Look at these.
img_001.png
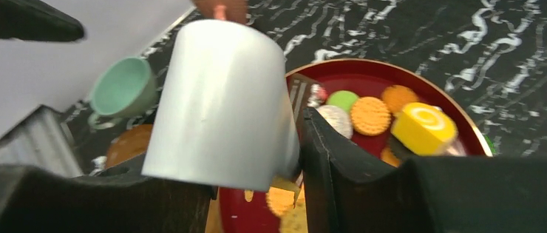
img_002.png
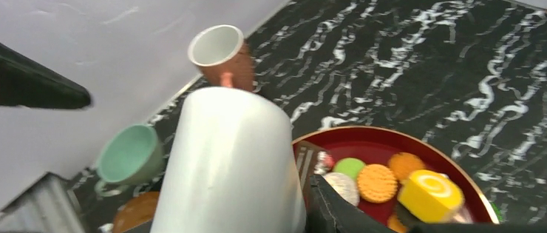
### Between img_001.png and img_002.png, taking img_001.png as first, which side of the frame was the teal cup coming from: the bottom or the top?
the top

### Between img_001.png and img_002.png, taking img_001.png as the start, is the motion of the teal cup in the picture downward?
yes

